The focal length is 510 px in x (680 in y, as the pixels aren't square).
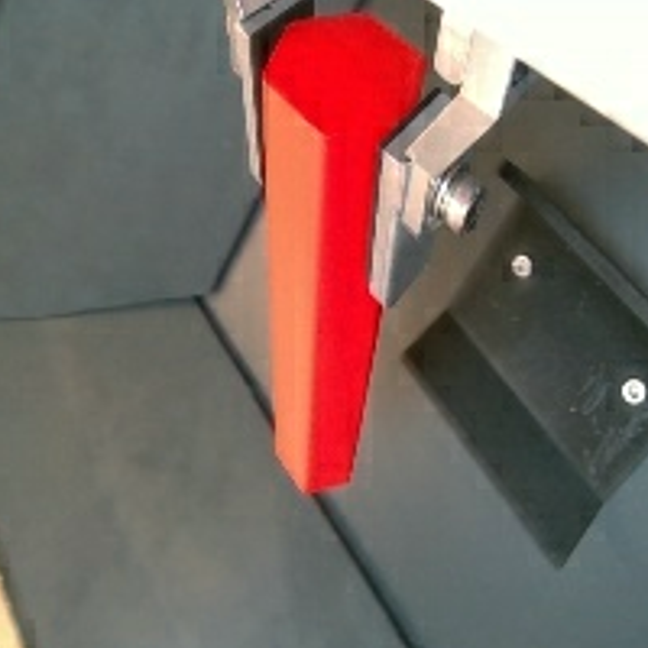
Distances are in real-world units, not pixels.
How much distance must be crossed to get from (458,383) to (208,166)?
220 mm

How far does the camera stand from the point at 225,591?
35.8cm

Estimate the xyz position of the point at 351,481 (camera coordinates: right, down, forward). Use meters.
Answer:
(0.020, 0.087, 0.375)

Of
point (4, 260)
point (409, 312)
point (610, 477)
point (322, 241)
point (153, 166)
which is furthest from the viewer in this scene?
point (4, 260)

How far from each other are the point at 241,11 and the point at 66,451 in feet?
1.144

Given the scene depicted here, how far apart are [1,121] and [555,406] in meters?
0.406

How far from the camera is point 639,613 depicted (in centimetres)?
28.3

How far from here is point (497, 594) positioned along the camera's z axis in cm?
32.4

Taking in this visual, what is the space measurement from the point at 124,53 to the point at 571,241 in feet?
0.985

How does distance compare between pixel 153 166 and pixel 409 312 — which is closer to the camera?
pixel 409 312

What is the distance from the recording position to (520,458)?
0.945ft

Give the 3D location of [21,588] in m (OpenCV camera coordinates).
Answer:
(-0.216, 0.142, 0.356)

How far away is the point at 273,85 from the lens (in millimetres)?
115

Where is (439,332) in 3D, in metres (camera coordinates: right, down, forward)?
(0.071, 0.004, 0.315)

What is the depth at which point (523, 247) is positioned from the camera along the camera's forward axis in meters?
0.296

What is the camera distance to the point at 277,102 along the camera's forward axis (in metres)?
0.115

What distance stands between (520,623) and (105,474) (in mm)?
302

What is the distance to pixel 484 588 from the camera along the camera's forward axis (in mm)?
328

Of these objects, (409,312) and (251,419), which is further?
(251,419)

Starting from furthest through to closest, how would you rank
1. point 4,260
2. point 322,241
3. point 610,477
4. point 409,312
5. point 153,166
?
point 4,260, point 153,166, point 409,312, point 610,477, point 322,241

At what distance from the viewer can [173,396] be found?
408 mm

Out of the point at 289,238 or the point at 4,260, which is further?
the point at 4,260

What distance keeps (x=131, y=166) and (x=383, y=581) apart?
298 mm
